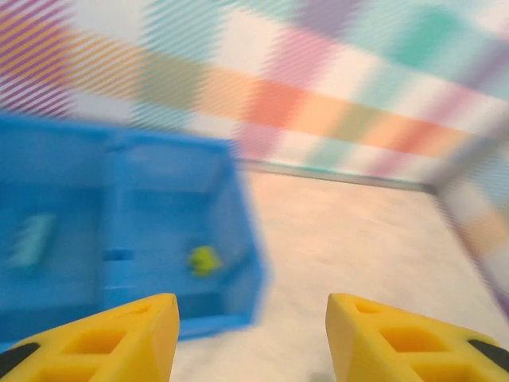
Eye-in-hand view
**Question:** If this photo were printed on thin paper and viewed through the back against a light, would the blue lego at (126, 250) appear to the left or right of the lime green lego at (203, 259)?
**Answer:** right

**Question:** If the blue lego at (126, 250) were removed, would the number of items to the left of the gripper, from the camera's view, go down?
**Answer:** yes

